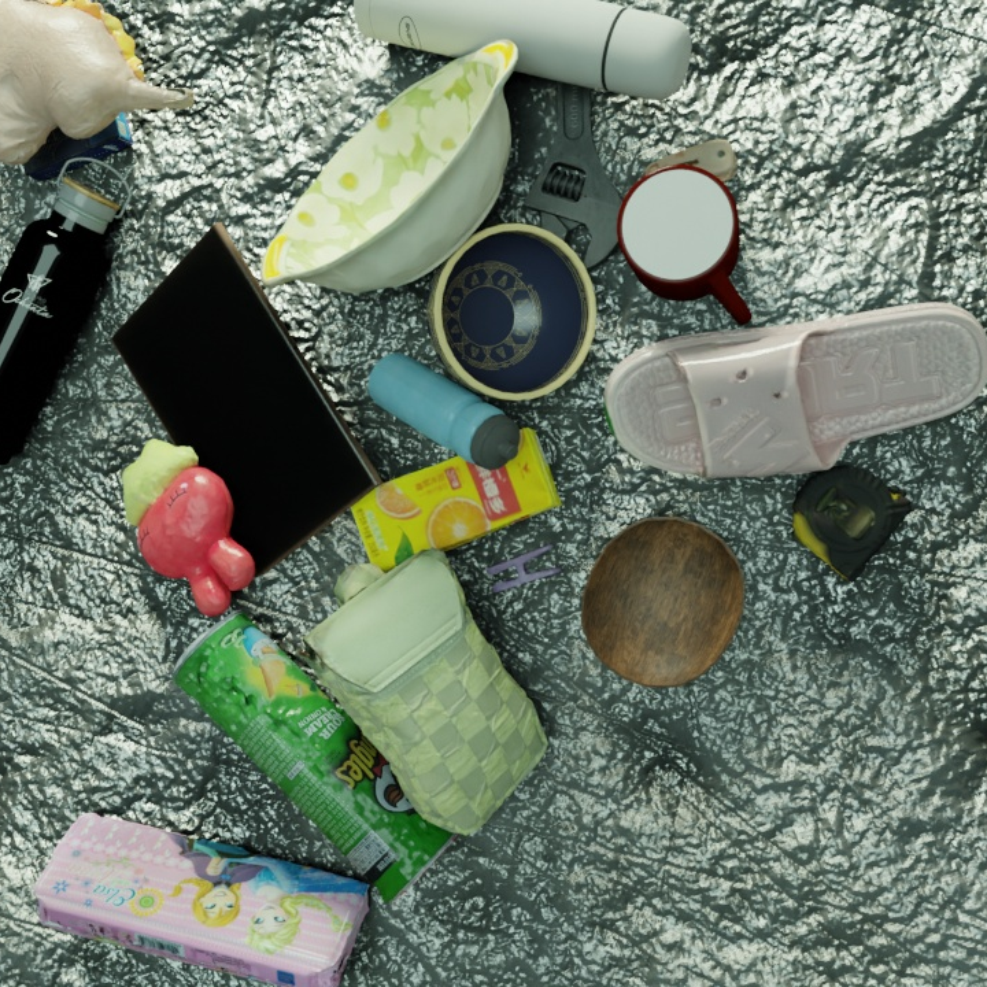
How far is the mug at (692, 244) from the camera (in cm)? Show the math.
Edge pixels: (644, 174), (748, 323)
Actual size ~ 11.5 cm
Size in pixels = sqrt((748 - 644)**2 + (323 - 174)**2) = 182 px
Focal length ~ 1260 px
Depth = focal length * actual size / size in pixels = 1260 * 11.5 / 182 = 79.6 cm
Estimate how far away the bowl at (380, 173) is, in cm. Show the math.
Edge pixels: (263, 283), (515, 44)
Actual size ~ 22.5 cm
Size in pixels = sqrt((515 - 263)**2 + (283 - 44)**2) = 347 px
Depth = focal length * actual size / size in pixels = 1260 * 22.5 / 347 = 81.7 cm
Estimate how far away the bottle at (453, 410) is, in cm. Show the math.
Edge pixels: (371, 369), (516, 453)
Actual size ~ 11.1 cm
Size in pixels = sqrt((516 - 371)**2 + (453 - 369)**2) = 168 px
Depth = focal length * actual size / size in pixels = 1260 * 11.1 / 168 = 83.2 cm
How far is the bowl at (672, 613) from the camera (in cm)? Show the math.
Edge pixels: (662, 517), (662, 687)
Actual size ~ 11.3 cm
Size in pixels = 687 - 517 = 170 px
Depth = focal length * actual size / size in pixels = 1260 * 11.3 / 170 = 83.8 cm
